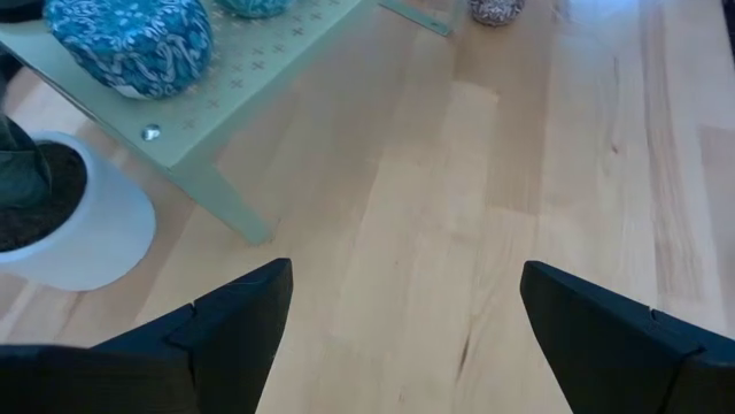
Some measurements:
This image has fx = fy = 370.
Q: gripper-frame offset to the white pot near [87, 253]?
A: 20.0 centimetres to the left, 5.6 centimetres down and 12.4 centimetres forward
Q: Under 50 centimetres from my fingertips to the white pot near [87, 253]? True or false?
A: true
